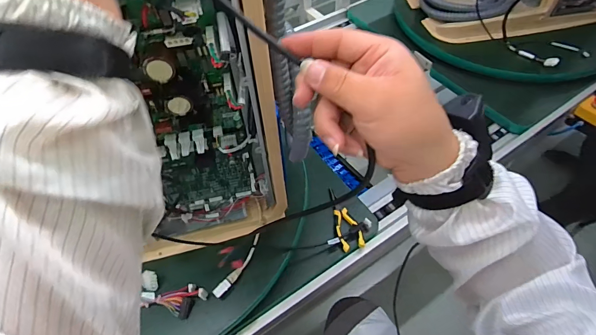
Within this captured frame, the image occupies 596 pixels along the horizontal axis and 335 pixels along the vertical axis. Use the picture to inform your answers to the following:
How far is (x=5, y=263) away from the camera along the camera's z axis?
15.2cm

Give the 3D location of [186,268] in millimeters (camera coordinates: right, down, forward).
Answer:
(-214, 194, 650)

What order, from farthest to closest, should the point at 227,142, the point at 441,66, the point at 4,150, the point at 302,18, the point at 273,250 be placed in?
the point at 302,18 → the point at 441,66 → the point at 273,250 → the point at 227,142 → the point at 4,150

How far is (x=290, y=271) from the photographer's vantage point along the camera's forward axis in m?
0.677

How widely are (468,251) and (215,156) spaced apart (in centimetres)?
40.0

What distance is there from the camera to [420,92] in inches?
9.59

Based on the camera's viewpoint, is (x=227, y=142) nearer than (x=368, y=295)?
Yes

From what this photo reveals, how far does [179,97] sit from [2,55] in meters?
0.261

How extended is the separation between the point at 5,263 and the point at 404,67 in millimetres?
256

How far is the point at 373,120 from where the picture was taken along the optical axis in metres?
0.240

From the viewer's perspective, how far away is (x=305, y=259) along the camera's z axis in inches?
27.34

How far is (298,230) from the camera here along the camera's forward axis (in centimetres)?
70.0

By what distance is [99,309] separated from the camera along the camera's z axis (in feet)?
0.555

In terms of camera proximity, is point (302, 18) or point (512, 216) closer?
point (512, 216)

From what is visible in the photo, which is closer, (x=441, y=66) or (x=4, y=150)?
(x=4, y=150)

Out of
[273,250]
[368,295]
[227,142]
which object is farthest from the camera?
[368,295]

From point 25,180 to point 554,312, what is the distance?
37.9 cm

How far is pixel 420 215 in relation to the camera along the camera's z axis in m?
0.307

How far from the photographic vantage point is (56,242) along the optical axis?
0.164 m

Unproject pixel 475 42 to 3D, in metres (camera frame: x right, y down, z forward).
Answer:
(0.527, -0.369, 1.003)

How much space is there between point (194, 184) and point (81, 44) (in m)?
0.456

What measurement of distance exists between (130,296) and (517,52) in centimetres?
111.5

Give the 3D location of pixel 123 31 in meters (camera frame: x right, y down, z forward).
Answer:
(-0.102, -0.080, 0.198)
